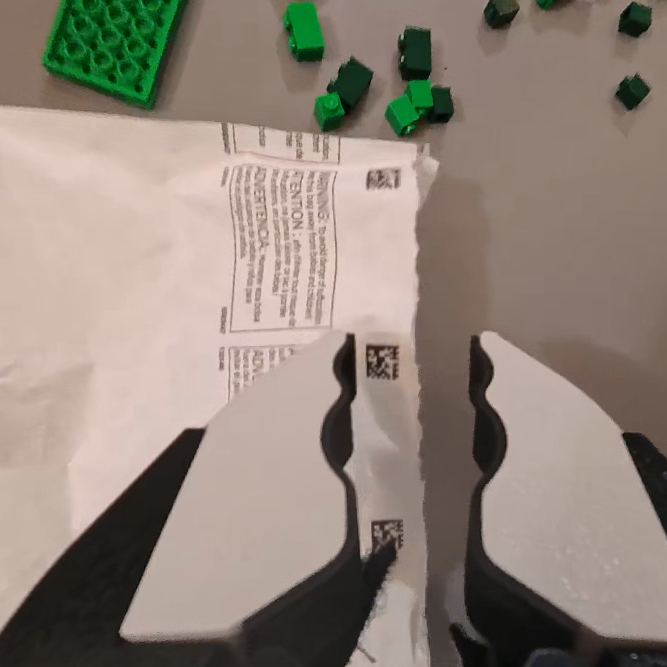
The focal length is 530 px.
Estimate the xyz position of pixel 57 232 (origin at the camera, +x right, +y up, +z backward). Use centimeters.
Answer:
(-7.8, 2.8, -17.2)

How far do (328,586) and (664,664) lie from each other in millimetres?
41

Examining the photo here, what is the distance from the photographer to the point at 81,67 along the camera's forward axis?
0.638ft

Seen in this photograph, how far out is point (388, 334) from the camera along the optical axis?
0.159m

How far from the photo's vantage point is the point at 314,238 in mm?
167

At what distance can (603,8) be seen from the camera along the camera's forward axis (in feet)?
0.734

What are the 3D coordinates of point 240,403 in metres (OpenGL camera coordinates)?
(-0.016, -0.014, -0.104)

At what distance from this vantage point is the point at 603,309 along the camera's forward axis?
210 mm

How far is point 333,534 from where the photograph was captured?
0.073 meters

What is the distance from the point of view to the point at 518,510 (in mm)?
73

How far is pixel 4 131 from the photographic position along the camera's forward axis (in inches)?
6.77

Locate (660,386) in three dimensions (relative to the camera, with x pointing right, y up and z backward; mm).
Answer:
(143, -24, -209)

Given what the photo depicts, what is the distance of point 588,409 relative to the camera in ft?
0.304
